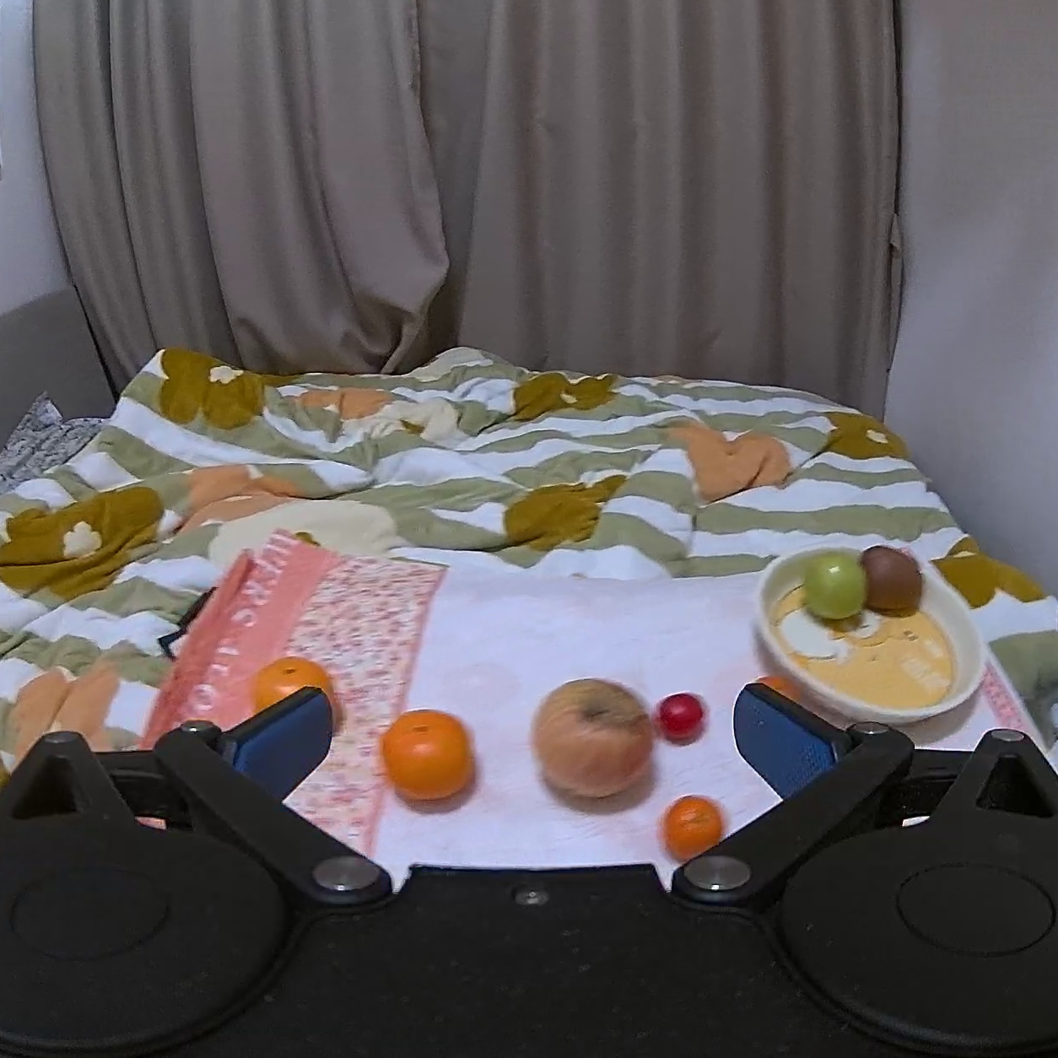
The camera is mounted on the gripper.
> Keeping the brownish apple at 596,739 visible while masking the green apple at 835,585, from which side of the image should a card slide in: left or right?
(A) right (B) left
A
> In the camera view, does sliding the brownish apple at 596,739 away from the brown kiwi at 893,579 mean moving it right or left?
(A) left (B) right
A
> Suppose each object is pasted where the other one was. Is the brown kiwi at 893,579 now to the right or left of the small red fruit at 680,716?
(A) right (B) left
B
> Suppose the green apple at 835,585 gets bumped leftward in the photo. Does that move it toward the centre?
(A) no (B) yes
B
